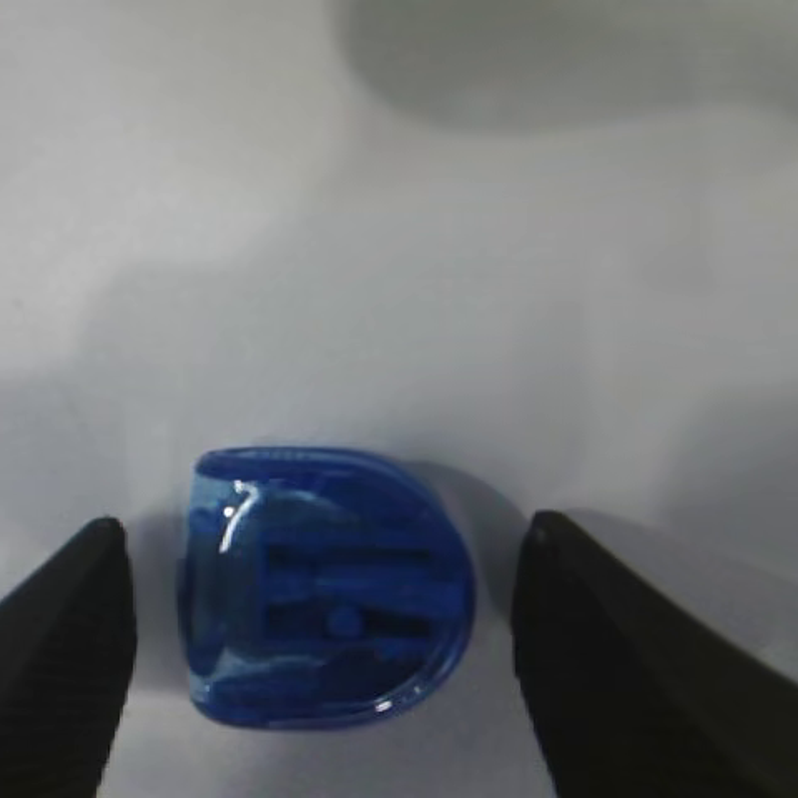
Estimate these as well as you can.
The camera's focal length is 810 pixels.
width of the blue pencil sharpener at pixel 328,607 ... 4.1 centimetres
camera-to-blue pencil sharpener at pixel 328,607 distance ... 11.1 centimetres
the tabletop at pixel 290,248 camera depth ... 12.7 centimetres
